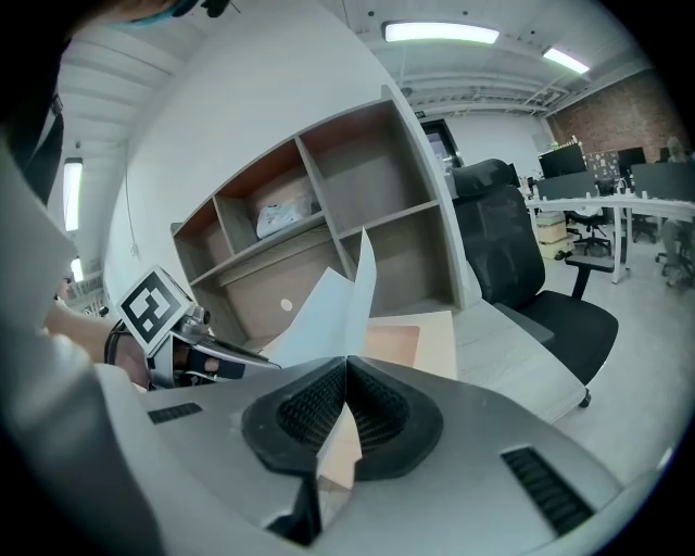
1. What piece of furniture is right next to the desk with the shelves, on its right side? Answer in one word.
Chair
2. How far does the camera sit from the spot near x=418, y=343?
25.5 cm
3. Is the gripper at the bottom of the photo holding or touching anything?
Yes, a thin, pale, paper-like sheet is between its black jaws.
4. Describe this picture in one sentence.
A fisheye view of an office shows a gripper in front of pale sheets on a desk with wooden shelves, with a black office chair to the right and more desks and monitors in the background.
